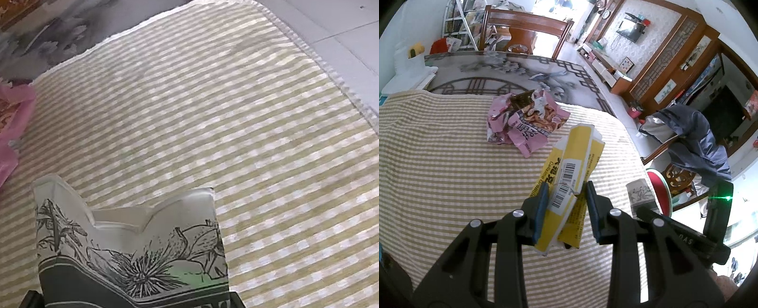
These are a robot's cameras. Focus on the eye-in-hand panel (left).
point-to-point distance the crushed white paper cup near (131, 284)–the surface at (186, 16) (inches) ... 12.5
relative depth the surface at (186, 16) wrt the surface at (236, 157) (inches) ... 4.8
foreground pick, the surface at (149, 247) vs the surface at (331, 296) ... surface at (149, 247)
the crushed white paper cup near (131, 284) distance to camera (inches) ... 3.8
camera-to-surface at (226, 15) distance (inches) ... 12.7
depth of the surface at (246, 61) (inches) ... 10.8
